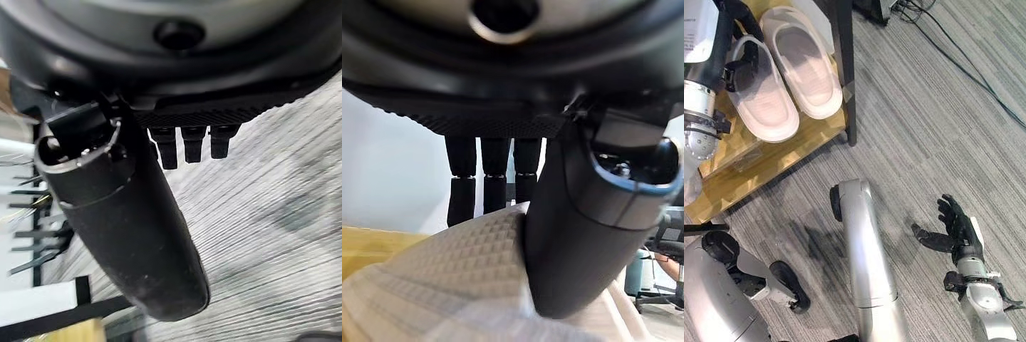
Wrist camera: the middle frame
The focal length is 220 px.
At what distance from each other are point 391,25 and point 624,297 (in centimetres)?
13.1

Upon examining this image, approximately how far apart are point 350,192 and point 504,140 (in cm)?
14.0

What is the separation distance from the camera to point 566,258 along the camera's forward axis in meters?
0.059

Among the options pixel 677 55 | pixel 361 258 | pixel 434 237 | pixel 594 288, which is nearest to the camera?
pixel 677 55

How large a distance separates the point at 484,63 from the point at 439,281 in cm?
6.9

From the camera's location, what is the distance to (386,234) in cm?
13.8

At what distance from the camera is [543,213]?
0.199ft

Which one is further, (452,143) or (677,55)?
(452,143)

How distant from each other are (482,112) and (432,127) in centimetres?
4.0

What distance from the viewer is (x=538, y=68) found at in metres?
0.047

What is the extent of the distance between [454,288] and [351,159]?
0.164 meters

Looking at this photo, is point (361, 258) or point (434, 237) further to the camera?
point (361, 258)

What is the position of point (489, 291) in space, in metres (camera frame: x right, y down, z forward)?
(-0.007, 0.036, 0.064)

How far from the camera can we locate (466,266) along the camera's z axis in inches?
2.92

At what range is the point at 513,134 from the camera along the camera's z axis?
0.095 meters

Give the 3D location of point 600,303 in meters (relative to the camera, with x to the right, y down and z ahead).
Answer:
(0.035, 0.053, 0.085)

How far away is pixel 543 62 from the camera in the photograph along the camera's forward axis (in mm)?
46

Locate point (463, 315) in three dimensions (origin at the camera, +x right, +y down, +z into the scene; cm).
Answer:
(-1.4, 4.2, 6.2)

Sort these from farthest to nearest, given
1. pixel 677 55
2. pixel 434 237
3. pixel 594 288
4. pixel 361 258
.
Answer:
pixel 361 258
pixel 434 237
pixel 594 288
pixel 677 55

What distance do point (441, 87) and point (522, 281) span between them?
5.8cm

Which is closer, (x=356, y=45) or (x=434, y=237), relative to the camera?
(x=356, y=45)

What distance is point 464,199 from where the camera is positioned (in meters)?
0.150

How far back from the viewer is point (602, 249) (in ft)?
0.183
